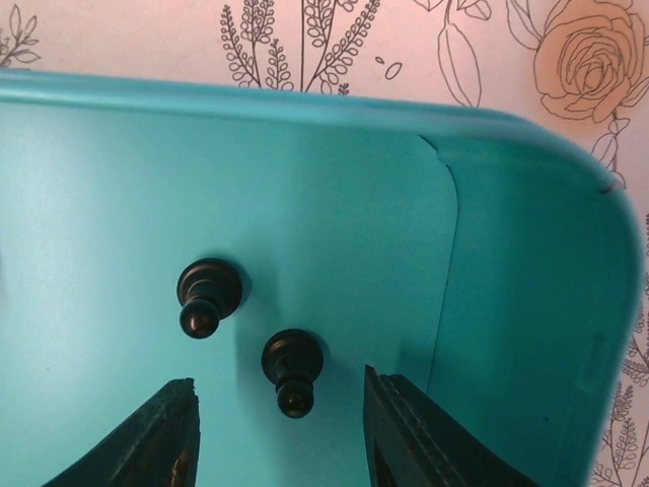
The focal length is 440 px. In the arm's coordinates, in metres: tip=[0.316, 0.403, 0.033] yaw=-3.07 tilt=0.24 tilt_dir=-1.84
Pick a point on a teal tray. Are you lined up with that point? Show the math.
Teal tray: pixel (424, 228)
Spot straight below the gripper: (290, 402)
Offset right in the picture ≈ 0.035 m
Offset up in the picture ≈ 0.035 m
Picture right, in the arm's axes = (cos(yaw), sin(yaw)) = (cos(-3.07), sin(-3.07)) = (-0.997, -0.072)
Picture up, in the arm's axes = (-sin(yaw), cos(yaw)) = (0.072, -0.997)
Move = offset right · picture right + offset up · picture up = 0.035 · (-0.997, -0.072) + 0.035 · (0.072, -0.997) = (-0.032, -0.037) m
Goal = tip + move = (0.316, 0.403) + (-0.032, -0.037) = (0.284, 0.366) m
Length of the move = √((-0.032)² + (-0.037)²) = 0.049 m
Lined up (within 0.02 m)? 0.049 ≥ 0.02, so no
